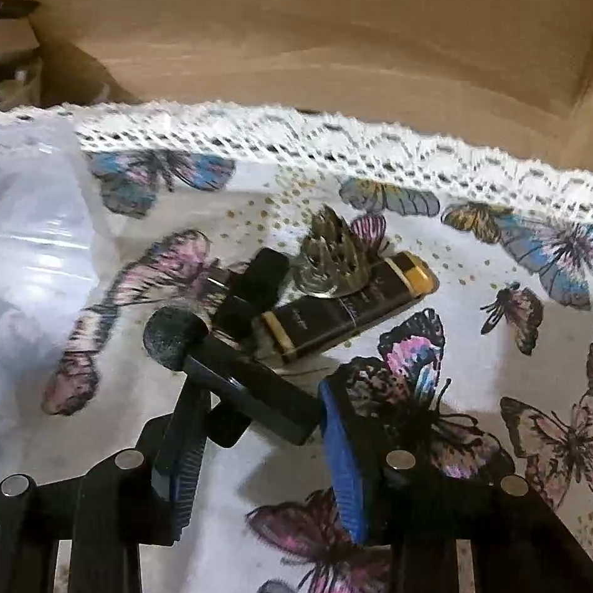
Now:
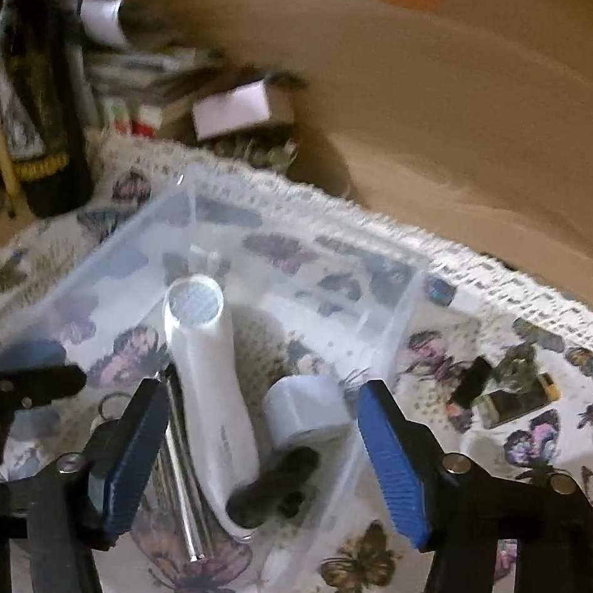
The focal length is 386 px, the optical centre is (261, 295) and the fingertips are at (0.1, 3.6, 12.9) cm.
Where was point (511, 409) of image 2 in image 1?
[320, 325]
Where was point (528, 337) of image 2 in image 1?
[371, 203]
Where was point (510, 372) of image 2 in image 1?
[309, 263]
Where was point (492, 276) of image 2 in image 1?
[288, 130]
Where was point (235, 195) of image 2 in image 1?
out of view
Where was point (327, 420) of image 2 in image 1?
out of view
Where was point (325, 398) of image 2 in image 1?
out of view
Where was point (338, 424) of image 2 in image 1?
out of view
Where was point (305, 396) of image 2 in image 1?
out of view
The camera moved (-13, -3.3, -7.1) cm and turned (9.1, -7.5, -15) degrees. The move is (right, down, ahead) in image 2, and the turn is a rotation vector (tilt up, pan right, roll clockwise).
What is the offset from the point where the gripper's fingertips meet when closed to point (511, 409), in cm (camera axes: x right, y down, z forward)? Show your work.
In image 1: (320, 325)
Lens distortion: too large to triangulate
Estimated depth ≈ 20.8 cm
Right of the camera ≈ 16.6 cm
Down from the camera ≈ 7.6 cm
From the fingertips = (right, down, depth) - fingertips = (16.6, 7.6, 20.8) - (0.1, 3.6, 12.9) = (16.5, 4.0, 7.9) cm
Is that point where the fingertips would close? no
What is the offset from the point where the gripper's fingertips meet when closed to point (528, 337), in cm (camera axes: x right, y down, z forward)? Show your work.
In image 1: (371, 203)
Lens distortion: too large to triangulate
Estimated depth ≈ 25.8 cm
Right of the camera ≈ 21.8 cm
Down from the camera ≈ 3.4 cm
From the fingertips = (right, down, depth) - fingertips = (21.8, 3.4, 25.8) - (0.1, 3.6, 12.9) = (21.7, -0.2, 12.9) cm
Is that point where the fingertips would close? no
